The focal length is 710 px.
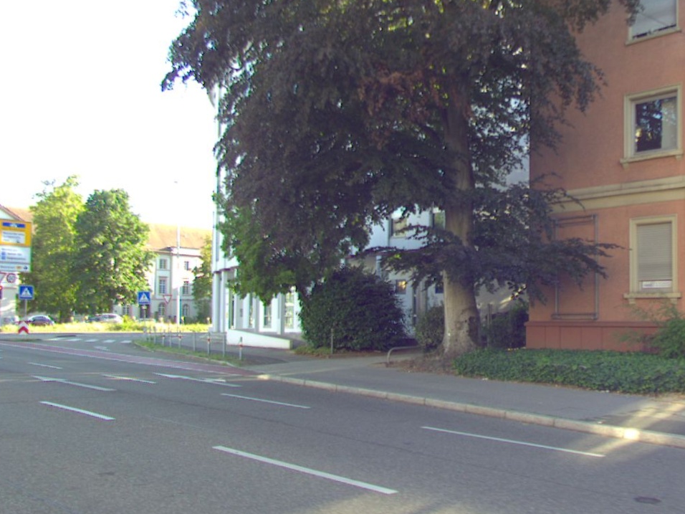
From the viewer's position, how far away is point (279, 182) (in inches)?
729

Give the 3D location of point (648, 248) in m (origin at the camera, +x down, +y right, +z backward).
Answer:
(-0.25, 8.34, -18.64)

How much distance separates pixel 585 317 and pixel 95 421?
13.9 m

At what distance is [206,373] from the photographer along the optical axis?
2235 cm

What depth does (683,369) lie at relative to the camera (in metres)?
13.1

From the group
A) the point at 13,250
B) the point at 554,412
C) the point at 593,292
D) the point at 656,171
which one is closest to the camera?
the point at 554,412

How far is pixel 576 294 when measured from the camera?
2009cm

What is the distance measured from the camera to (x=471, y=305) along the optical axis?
62.0ft

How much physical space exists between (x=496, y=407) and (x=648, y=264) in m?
8.87

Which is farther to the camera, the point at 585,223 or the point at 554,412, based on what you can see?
the point at 585,223

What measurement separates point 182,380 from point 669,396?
11.9 meters

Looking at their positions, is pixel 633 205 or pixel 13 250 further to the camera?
pixel 13 250

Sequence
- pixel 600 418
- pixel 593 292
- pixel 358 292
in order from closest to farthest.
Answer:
pixel 600 418, pixel 593 292, pixel 358 292

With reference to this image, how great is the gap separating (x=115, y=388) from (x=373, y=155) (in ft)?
24.9

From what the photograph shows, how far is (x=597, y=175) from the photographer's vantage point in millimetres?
19878

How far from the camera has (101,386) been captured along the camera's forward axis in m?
16.4

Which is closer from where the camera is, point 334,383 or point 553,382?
point 553,382

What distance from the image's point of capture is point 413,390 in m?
15.1

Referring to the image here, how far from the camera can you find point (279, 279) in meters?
26.6

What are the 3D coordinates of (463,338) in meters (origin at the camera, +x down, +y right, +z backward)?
(2.09, 3.25, -18.77)

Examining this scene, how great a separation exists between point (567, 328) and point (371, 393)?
26.4 ft

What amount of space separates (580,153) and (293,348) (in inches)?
681

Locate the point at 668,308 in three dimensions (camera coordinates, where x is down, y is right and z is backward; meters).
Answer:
(1.12, 7.38, -15.37)
